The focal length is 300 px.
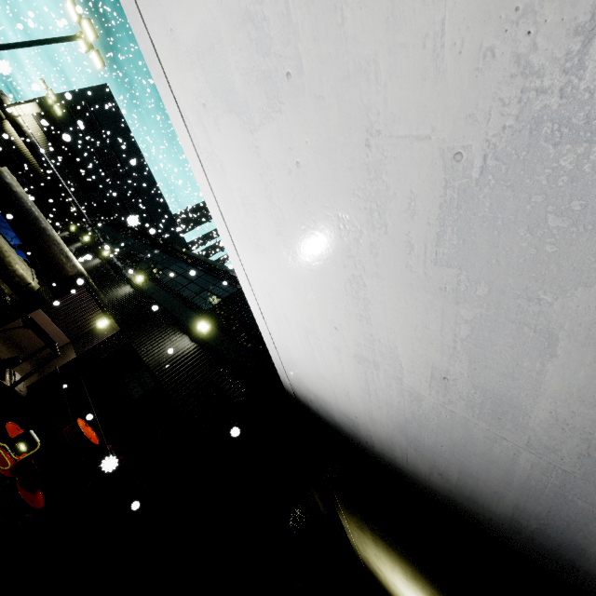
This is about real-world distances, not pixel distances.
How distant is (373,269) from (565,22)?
136cm

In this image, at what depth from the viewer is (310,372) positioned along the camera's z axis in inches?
157

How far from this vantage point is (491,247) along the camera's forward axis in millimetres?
1421

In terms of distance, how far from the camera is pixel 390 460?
3703 mm

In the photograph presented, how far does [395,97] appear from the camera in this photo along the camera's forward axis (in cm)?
136

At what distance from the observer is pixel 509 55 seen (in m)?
1.02

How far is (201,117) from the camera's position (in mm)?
2535

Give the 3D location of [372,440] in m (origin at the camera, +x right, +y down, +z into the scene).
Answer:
(0.94, 1.78, 3.74)

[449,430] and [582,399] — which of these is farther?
[449,430]

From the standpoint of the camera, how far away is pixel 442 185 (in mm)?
1424

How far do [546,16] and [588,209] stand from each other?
0.65 m

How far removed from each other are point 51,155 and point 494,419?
3722cm

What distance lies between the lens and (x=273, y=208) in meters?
2.52

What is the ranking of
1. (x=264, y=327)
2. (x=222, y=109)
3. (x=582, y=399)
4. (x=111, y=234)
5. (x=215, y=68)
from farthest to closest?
1. (x=111, y=234)
2. (x=264, y=327)
3. (x=222, y=109)
4. (x=215, y=68)
5. (x=582, y=399)

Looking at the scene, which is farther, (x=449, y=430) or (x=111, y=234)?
(x=111, y=234)

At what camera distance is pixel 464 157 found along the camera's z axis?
129cm

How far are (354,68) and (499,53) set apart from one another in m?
0.62

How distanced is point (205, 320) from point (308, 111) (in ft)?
26.8

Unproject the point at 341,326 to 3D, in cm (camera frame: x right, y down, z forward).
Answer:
(40, 27, 279)

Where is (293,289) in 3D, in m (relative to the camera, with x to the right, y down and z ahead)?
(-0.04, -0.09, 3.04)

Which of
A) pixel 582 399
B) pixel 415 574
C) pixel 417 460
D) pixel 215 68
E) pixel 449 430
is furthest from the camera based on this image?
pixel 415 574

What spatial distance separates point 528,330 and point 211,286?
34.9 feet

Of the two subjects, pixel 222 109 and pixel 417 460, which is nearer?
pixel 222 109
